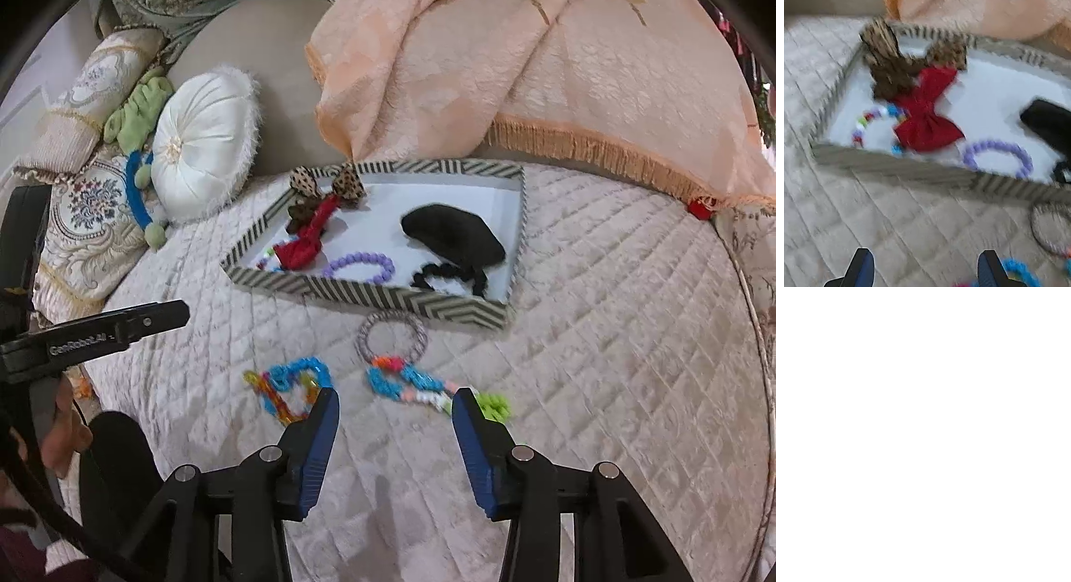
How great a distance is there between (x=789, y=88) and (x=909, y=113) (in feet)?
0.543

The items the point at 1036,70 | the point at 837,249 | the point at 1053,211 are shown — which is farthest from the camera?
the point at 1036,70

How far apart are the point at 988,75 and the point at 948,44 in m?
0.084

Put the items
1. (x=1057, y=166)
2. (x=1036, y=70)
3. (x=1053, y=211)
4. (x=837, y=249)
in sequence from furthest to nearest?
(x=1036, y=70), (x=1057, y=166), (x=1053, y=211), (x=837, y=249)

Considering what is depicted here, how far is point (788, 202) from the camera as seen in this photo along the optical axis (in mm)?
224

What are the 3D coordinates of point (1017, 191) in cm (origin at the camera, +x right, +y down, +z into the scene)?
(8.3, 4.2, 24.7)

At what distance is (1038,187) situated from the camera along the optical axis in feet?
0.779

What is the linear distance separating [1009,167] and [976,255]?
10.3 cm

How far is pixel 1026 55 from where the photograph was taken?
1.256 feet

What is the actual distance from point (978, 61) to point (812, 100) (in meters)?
0.235

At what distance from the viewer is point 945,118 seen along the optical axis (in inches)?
10.93

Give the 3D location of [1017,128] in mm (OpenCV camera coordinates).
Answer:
(106, -20, 320)

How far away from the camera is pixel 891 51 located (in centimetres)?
33.9

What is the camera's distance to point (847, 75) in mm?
305

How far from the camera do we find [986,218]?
0.790ft

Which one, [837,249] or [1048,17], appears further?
[1048,17]

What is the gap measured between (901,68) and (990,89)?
118mm

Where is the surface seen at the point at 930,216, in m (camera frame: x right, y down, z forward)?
(0.002, 0.062, 0.235)

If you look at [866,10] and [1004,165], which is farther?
[866,10]

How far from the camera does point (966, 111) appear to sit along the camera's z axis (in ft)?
1.063

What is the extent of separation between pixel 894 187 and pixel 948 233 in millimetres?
63

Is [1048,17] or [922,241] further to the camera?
[1048,17]

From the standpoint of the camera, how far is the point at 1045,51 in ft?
1.539
